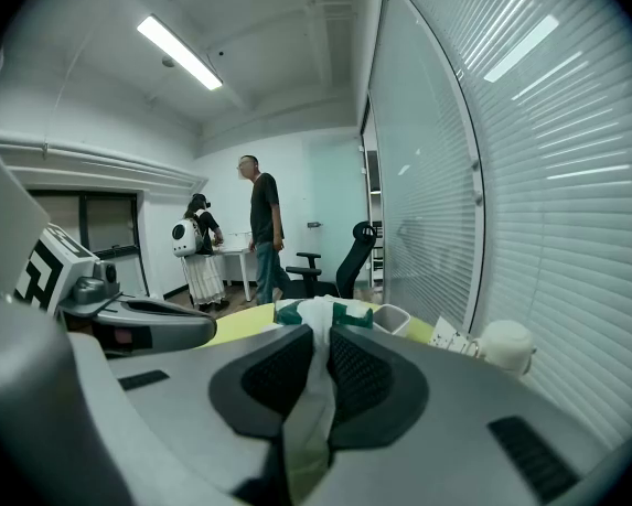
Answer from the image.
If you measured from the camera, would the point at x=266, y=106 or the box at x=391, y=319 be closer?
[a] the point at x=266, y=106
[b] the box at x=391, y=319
[b] the box at x=391, y=319
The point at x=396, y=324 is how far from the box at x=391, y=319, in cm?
2.0 centimetres
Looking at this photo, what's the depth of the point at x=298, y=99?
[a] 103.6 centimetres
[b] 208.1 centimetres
[b] 208.1 centimetres
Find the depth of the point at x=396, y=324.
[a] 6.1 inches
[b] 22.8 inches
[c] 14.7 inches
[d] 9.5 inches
[c] 14.7 inches
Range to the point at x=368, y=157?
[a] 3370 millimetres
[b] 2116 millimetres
[b] 2116 millimetres
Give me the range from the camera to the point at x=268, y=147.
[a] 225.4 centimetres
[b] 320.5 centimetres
[a] 225.4 centimetres
